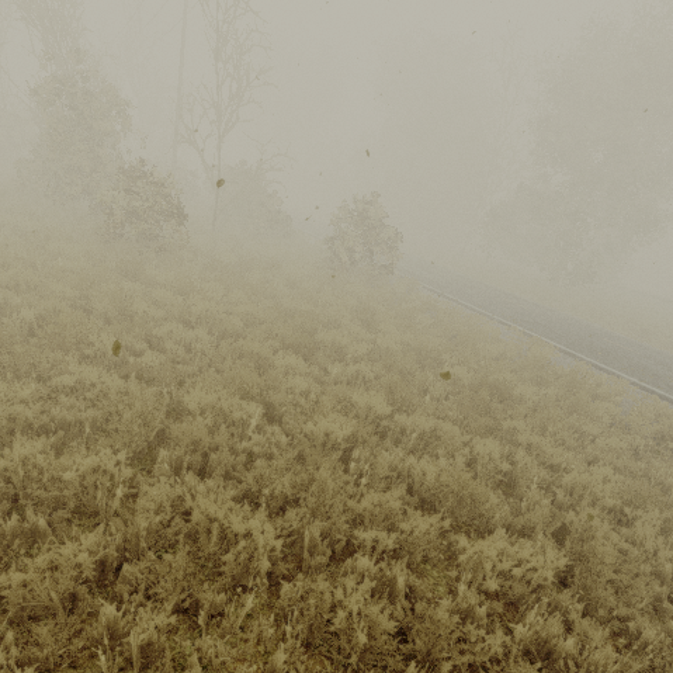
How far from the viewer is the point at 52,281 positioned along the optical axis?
9353 millimetres

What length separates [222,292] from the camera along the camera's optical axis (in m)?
11.2

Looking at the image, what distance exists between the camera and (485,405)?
801 centimetres

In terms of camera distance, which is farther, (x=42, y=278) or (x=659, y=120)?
(x=659, y=120)

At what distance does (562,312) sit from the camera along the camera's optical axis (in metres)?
22.2

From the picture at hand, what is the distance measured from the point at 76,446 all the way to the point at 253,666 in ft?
10.2

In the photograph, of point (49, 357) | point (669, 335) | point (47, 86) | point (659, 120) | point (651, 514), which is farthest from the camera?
point (659, 120)

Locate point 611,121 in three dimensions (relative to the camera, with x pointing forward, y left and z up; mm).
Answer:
(26508, -15629, 12104)

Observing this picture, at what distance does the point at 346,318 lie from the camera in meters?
11.4

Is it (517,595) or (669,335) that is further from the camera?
(669,335)

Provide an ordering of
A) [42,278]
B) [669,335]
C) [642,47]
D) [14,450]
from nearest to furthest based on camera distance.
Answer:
[14,450]
[42,278]
[669,335]
[642,47]

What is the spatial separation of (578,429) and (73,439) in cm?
856

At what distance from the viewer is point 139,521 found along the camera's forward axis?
12.3 ft

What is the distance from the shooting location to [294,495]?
4.82 m

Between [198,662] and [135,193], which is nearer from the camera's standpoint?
[198,662]

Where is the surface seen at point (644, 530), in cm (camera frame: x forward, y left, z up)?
(527, -368, -233)

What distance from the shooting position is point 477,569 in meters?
4.33

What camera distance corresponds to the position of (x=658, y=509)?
5.96 metres

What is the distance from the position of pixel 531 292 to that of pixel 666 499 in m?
23.0

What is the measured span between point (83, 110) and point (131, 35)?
30071 mm

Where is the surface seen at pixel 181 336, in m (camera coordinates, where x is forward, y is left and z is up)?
(8.23, 2.84, -0.03)

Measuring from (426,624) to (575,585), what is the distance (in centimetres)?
217
